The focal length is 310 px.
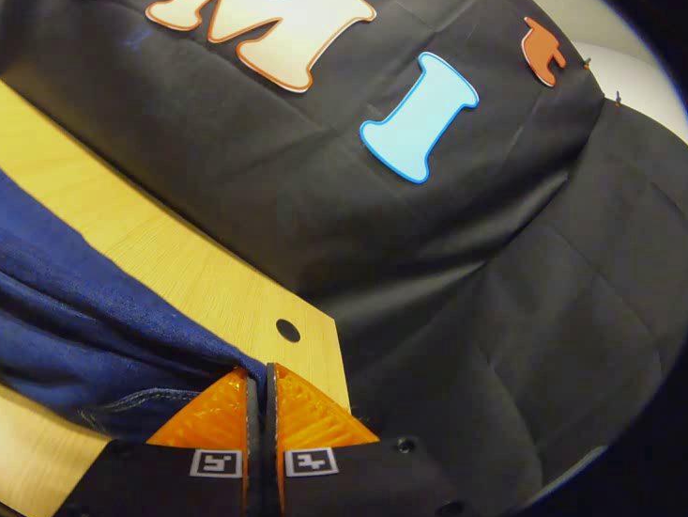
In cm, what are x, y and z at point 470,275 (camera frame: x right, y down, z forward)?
(35.9, 5.9, 78.7)

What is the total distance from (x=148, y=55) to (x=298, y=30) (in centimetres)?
24.9

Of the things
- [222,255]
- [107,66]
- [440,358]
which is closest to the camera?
[107,66]

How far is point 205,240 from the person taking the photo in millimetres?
540

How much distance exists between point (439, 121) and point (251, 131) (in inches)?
13.56

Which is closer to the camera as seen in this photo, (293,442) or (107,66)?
(293,442)

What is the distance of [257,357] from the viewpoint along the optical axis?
398 millimetres

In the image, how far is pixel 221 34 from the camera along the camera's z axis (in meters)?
0.307

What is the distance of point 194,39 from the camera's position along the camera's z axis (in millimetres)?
300

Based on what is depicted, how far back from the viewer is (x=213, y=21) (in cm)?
28.7

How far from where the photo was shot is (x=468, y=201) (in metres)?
0.627

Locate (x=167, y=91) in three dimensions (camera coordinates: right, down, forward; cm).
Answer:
(-26.0, -30.0, 34.1)

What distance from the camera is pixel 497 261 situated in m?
0.756

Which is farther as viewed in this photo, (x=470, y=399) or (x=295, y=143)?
(x=470, y=399)

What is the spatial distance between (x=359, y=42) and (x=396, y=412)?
947 mm

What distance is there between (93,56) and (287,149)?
409 mm

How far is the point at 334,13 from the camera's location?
331 millimetres

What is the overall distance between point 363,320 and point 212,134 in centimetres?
61.3

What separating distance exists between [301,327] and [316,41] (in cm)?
57.6

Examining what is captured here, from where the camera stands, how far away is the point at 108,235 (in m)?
0.328

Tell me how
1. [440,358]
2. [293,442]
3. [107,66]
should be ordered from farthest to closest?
[440,358]
[107,66]
[293,442]

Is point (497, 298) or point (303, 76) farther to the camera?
point (497, 298)

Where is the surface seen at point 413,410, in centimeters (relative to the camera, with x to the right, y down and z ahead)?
(21.6, 45.8, 70.5)
